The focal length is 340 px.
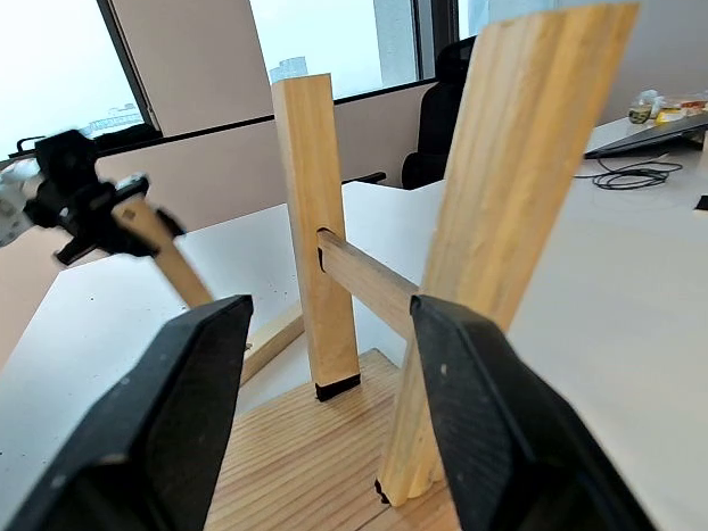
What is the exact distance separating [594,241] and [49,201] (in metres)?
0.59

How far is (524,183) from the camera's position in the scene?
0.316 feet

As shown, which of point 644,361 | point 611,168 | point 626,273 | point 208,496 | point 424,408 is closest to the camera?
point 208,496

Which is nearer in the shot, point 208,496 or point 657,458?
point 208,496

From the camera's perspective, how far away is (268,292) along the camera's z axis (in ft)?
1.60

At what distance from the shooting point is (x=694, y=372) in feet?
0.83

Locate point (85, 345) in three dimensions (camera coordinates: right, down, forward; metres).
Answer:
(-0.358, 0.106, 0.443)

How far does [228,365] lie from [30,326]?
64.7 centimetres

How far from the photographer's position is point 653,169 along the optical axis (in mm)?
641

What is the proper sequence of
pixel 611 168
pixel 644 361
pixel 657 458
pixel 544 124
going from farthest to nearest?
1. pixel 611 168
2. pixel 644 361
3. pixel 657 458
4. pixel 544 124

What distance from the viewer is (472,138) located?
0.314 ft

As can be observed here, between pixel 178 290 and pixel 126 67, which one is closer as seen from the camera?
pixel 178 290

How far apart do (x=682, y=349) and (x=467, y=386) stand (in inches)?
12.41

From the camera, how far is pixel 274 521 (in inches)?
7.18

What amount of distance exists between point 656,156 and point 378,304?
0.82m

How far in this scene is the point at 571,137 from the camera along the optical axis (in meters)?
0.10

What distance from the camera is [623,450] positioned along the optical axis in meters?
0.21

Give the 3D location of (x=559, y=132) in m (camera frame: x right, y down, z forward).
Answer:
(0.052, -0.034, 0.092)

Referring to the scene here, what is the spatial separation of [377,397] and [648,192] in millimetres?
581

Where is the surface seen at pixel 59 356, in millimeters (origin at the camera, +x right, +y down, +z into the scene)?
(-381, 118, 426)

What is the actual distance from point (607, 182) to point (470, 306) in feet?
2.22

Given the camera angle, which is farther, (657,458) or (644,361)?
(644,361)

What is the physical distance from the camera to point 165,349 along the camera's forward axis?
0.07 m
